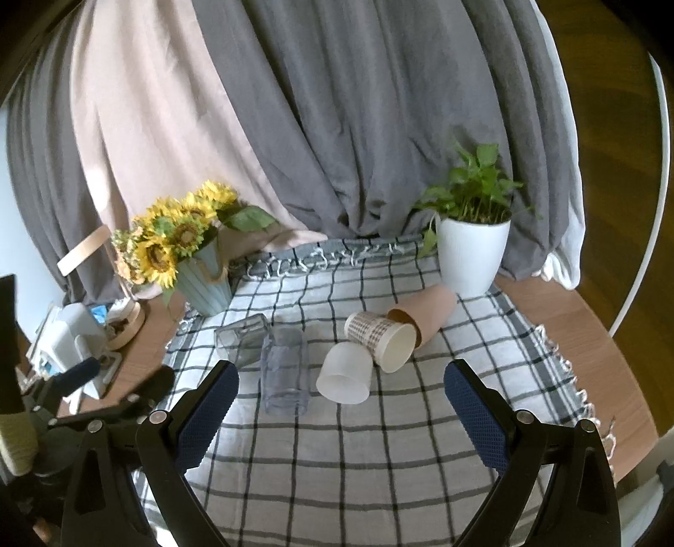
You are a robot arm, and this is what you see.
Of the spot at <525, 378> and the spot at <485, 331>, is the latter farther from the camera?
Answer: yes
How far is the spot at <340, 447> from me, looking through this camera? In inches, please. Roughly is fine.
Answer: 11
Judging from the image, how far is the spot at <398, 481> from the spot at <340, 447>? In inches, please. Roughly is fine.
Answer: 3
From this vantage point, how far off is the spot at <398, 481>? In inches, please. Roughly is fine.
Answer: 9
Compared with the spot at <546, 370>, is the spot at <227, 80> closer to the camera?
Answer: no
